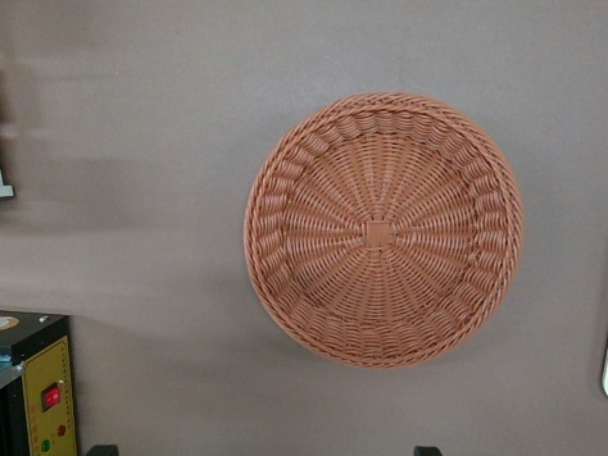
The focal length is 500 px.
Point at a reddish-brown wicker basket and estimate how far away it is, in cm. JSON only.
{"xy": [385, 218], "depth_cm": 56.1}
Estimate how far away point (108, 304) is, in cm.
62.1
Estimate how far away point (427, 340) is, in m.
0.564
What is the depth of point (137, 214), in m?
0.590
